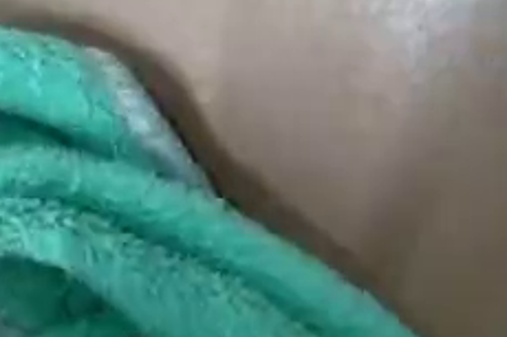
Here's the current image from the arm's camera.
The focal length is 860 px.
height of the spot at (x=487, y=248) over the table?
0 millimeters
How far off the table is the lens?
107 millimeters
